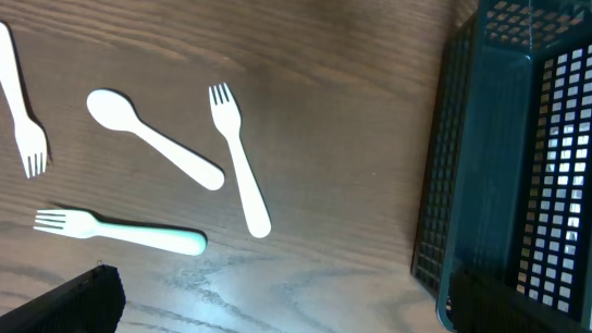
Tell me whether the jaws would still fall short of the spoon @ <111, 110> once pushed 100 mm along their axis. Reply YES or NO.

YES

Distance of the fork @ <32, 142> from the gripper fingertips? [millimetres] Number only.

354

How much lateral travel brings the tool tip in line with the spoon? [millimetres] Number only. Count left as positive.

+171

